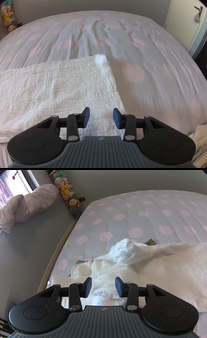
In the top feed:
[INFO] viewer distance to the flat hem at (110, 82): 10 in
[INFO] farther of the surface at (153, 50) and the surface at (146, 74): the surface at (153, 50)
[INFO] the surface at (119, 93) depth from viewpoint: 9 in
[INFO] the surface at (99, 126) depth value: 7 in
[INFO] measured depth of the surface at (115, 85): 10 in
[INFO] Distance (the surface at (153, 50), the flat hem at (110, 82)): 11 in
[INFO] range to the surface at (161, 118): 8 in
